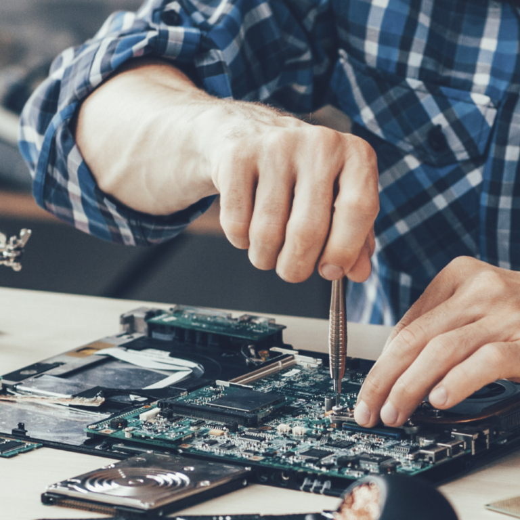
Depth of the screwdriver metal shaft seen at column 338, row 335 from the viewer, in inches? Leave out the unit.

23.4

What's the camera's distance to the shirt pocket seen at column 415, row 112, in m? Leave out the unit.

0.927

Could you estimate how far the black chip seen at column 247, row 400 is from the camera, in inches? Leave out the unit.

23.4

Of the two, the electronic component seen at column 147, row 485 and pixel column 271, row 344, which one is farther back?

pixel column 271, row 344

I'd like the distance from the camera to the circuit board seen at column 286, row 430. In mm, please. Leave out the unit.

574

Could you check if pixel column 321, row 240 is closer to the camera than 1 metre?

yep

